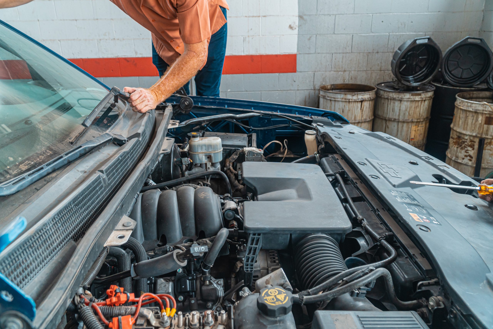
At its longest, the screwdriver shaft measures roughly 19 centimetres.
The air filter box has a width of 28 centimetres.
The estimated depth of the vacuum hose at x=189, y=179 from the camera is 140 centimetres.
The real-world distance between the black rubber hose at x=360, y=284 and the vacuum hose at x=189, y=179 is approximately 65 centimetres.
